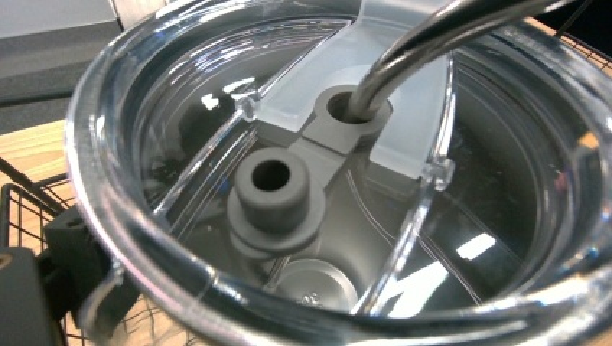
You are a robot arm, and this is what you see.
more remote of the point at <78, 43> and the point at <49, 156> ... The point at <78, 43>.
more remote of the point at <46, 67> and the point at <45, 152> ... The point at <46, 67>.
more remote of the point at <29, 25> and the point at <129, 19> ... The point at <129, 19>.
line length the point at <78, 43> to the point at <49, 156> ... 1.4m.
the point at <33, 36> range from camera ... 1.3m.
